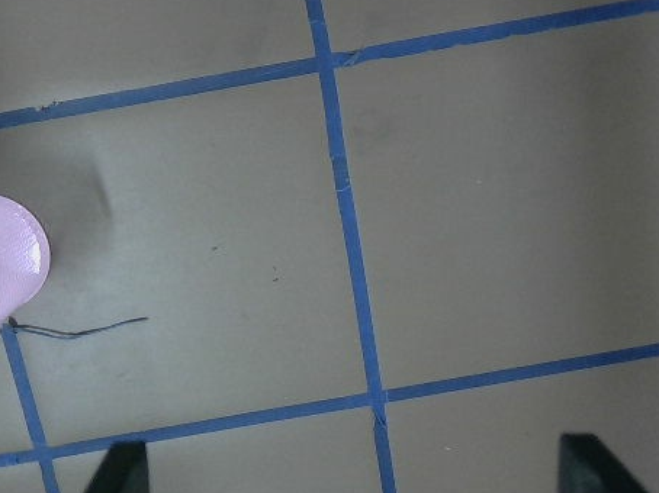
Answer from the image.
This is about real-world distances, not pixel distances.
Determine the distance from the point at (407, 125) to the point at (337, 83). approx. 5.4 centimeters
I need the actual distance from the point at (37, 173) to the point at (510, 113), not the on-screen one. approx. 31.5 centimeters
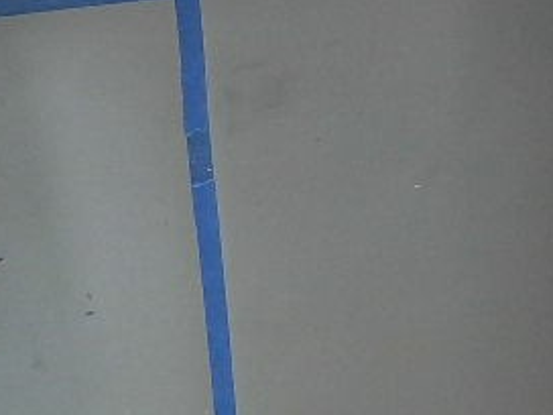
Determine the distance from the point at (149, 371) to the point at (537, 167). approx. 19.1 centimeters
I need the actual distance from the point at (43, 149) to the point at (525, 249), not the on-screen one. approx. 21.3 centimeters
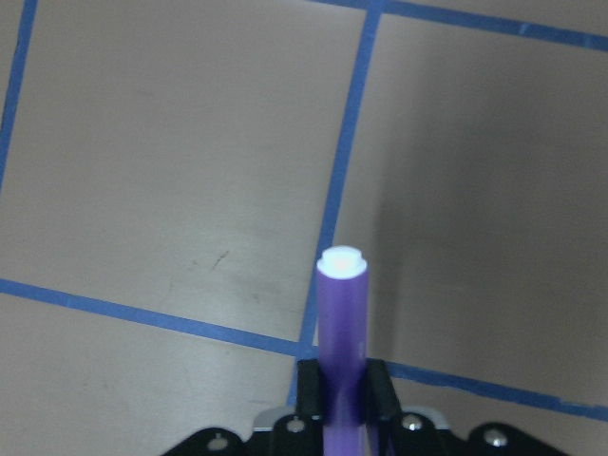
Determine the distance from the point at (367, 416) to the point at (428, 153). approx. 21.7 centimeters
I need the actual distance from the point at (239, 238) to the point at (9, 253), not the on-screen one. approx. 16.7 centimeters
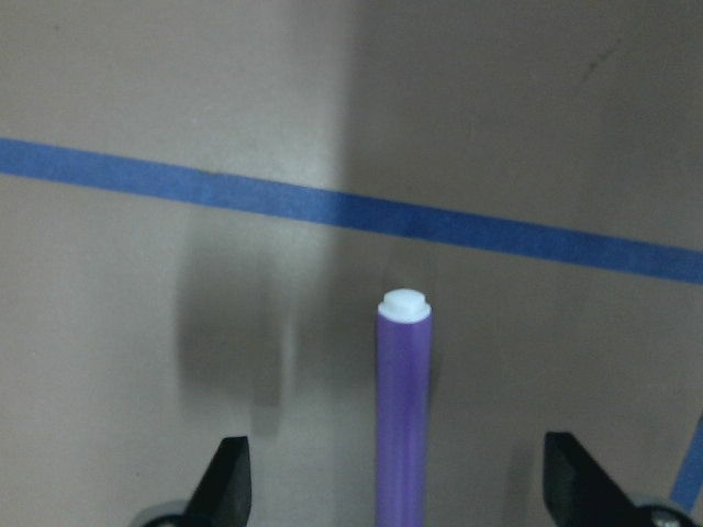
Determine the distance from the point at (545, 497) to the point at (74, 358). approx. 14.7 centimeters
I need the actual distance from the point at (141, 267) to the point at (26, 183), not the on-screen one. approx. 3.8 centimeters
